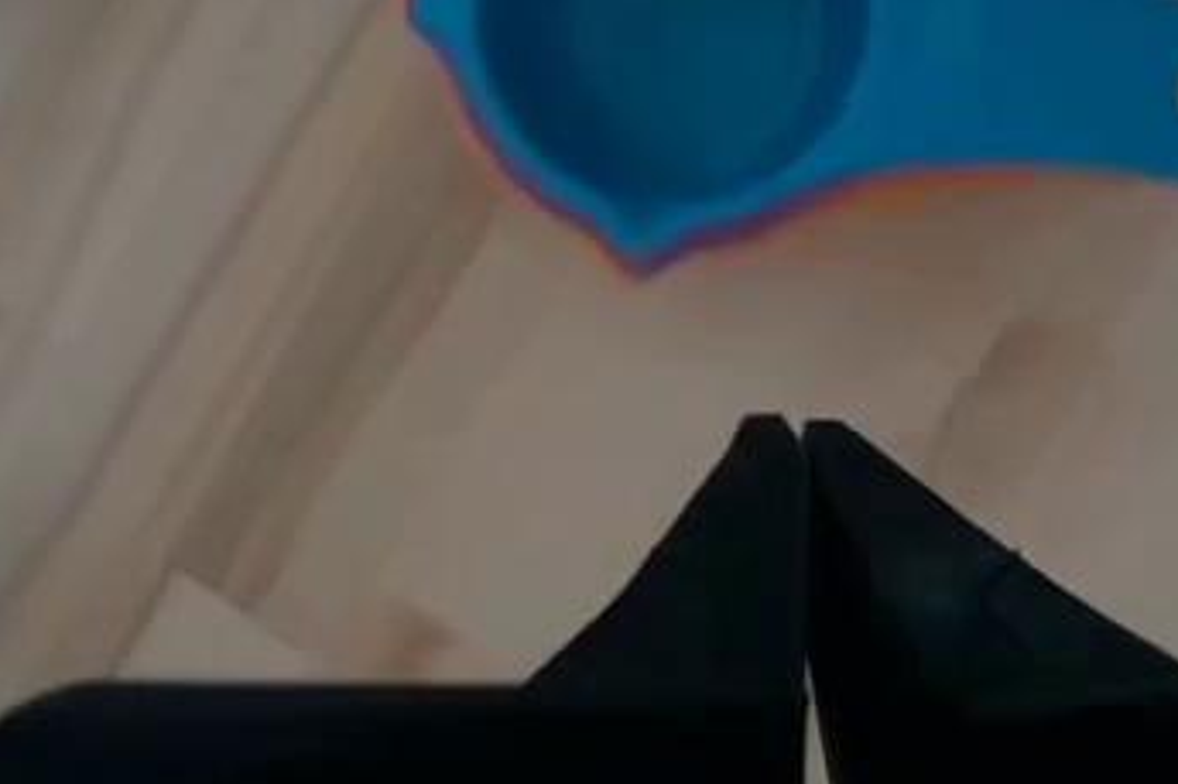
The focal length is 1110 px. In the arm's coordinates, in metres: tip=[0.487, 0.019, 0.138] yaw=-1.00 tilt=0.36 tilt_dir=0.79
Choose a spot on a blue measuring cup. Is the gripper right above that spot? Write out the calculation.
Blue measuring cup: at (731, 39)
Spot straight below the gripper: (811, 380)
Gap right in the image ~ -0.014 m
Gap up in the image ~ 0.065 m
Image right, in the arm's axes = (cos(yaw), sin(yaw)) = (cos(-1.00), sin(-1.00)) = (0.540, -0.841)
Image up, in the arm's axes = (-sin(yaw), cos(yaw)) = (0.841, 0.540)
Move = gap right * image right + gap up * image up = -0.014 * (0.540, -0.841) + 0.065 * (0.841, 0.540) = (0.047, 0.047) m
Target = tip + move = (0.487, 0.019) + (0.047, 0.047) = (0.534, 0.066) m
Distance to move = sqrt(0.047**2 + 0.047**2) = 0.066 m
Lined up (within 0.02 m)? 0.066 >= 0.02, so no
